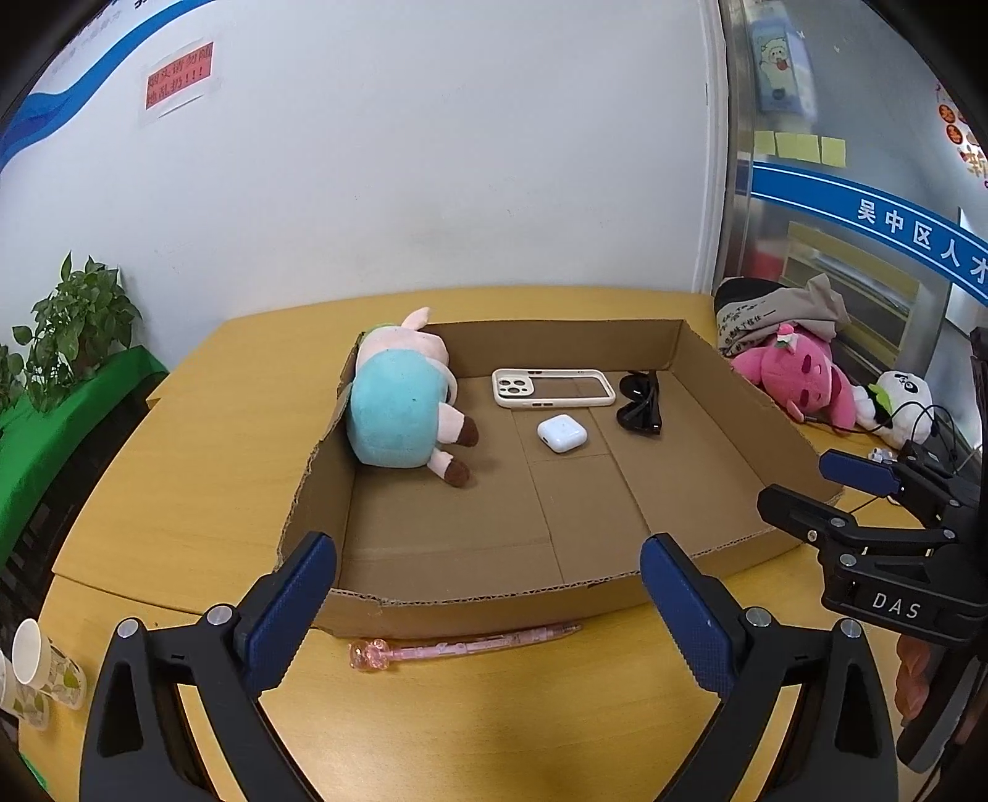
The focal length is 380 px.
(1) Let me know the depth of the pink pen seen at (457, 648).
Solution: The camera is 21.7 cm from the pink pen seen at (457, 648).
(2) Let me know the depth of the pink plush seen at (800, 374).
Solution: The camera is 40.4 cm from the pink plush seen at (800, 374).
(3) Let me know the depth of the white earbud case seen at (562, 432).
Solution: The camera is 38.0 cm from the white earbud case seen at (562, 432).
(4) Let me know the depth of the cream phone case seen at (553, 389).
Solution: The camera is 47.4 cm from the cream phone case seen at (553, 389).
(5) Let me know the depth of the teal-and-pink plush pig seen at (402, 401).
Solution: The camera is 30.5 cm from the teal-and-pink plush pig seen at (402, 401).
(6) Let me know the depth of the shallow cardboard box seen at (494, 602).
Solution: The camera is 17.7 cm from the shallow cardboard box seen at (494, 602).
